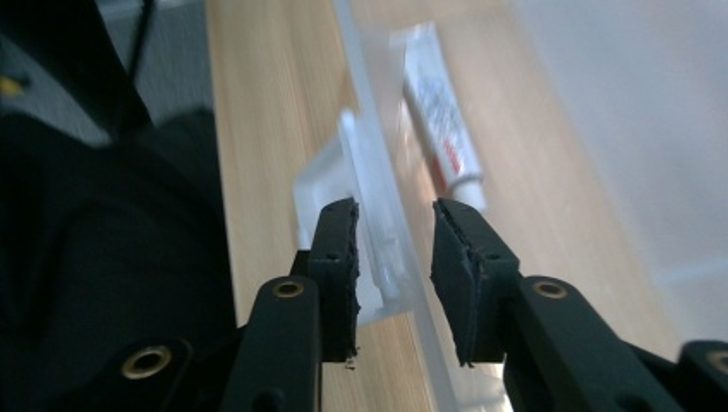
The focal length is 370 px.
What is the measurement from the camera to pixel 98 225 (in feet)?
0.72

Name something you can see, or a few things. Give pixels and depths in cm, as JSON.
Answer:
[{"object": "latch", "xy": [330, 186], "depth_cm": 16.1}]

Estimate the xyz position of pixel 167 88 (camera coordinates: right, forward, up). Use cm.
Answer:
(-54.7, 103.6, 32.7)

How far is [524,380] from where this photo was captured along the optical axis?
6.3cm

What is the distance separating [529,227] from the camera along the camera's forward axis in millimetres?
206

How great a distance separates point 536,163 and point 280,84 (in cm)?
17.0

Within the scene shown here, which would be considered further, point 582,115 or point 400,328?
point 582,115

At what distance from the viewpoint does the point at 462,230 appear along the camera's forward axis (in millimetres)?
82

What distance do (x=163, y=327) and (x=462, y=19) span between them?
276mm

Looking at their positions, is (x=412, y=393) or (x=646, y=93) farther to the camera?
(x=646, y=93)

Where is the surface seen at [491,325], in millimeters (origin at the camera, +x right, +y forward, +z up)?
(25, 73, -23)

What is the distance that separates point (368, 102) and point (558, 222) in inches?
5.54

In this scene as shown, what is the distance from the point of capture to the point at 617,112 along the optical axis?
22.8 cm

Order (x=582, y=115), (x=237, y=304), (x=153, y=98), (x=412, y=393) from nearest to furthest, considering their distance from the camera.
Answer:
(x=412, y=393)
(x=237, y=304)
(x=582, y=115)
(x=153, y=98)

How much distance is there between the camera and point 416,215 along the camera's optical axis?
0.693ft

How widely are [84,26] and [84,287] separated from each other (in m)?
0.29

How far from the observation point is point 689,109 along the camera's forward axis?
0.23m

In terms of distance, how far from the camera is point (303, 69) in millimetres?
253
